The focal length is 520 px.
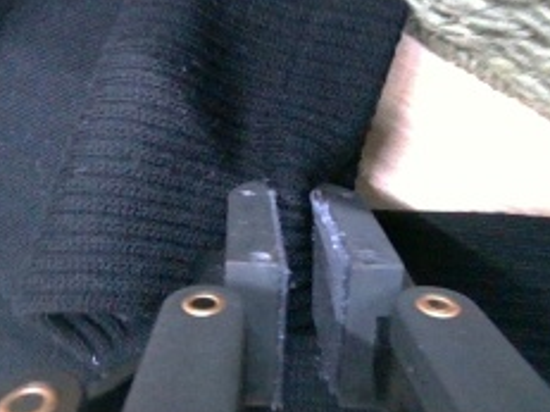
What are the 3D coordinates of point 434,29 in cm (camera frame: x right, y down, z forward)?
(3.3, -3.6, 10.8)

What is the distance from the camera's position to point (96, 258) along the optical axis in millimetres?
84

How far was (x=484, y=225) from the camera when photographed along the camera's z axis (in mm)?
98

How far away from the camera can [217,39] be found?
93mm

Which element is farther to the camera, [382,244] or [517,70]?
[517,70]

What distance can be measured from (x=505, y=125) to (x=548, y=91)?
1.4 cm

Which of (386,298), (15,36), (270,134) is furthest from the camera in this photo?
(15,36)

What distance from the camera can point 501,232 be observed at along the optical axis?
0.318 feet

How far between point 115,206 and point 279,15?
4.7 centimetres

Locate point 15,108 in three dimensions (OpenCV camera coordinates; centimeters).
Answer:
(-5.9, -2.2, 11.3)

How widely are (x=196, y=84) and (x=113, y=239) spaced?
3.0 centimetres

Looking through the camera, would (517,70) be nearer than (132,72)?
No

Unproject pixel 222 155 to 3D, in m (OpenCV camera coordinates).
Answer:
(-0.010, -0.009, 0.093)

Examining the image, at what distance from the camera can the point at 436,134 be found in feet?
0.400

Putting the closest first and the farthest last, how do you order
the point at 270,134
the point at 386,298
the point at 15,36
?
the point at 386,298
the point at 270,134
the point at 15,36

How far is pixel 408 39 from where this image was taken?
12.5 cm

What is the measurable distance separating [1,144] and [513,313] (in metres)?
0.110

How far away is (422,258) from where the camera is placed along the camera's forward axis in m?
0.098

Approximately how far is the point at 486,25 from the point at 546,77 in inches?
0.64

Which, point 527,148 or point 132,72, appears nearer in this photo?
point 132,72

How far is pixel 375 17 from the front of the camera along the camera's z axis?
0.306 ft

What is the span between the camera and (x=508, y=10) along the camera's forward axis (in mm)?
93

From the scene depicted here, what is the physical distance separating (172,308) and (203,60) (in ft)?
0.151
